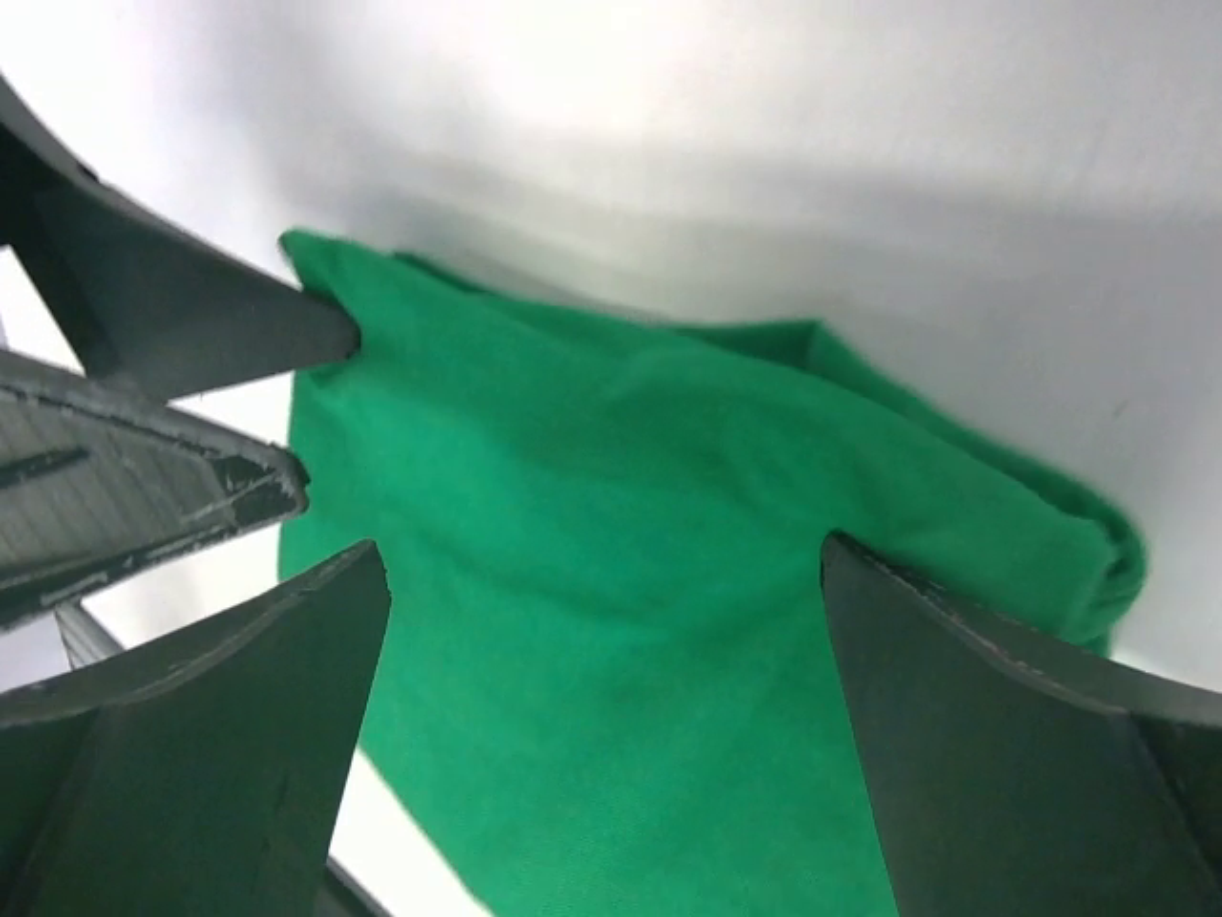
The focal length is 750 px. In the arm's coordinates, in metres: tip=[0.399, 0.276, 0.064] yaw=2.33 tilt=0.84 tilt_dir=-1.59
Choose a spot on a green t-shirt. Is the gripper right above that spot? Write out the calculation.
Green t-shirt: at (600, 501)
Where the gripper would land: (716, 493)
Error right in the image ≈ -0.032 m
Error up in the image ≈ -0.008 m
Image right, in the arm's axes = (cos(yaw), sin(yaw)) = (cos(2.33), sin(2.33)) = (-0.688, 0.725)
Image up, in the arm's axes = (-sin(yaw), cos(yaw)) = (-0.725, -0.688)
Move = error right * image right + error up * image up = -0.032 * (-0.688, 0.725) + (-0.008) * (-0.725, -0.688) = (0.028, -0.018) m
Goal = tip + move = (0.399, 0.276) + (0.028, -0.018) = (0.427, 0.258) m
Distance to move = sqrt(0.028^2 + (-0.018)^2) = 0.033 m
Lined up (within 0.02 m)? 0.033 >= 0.02, so no
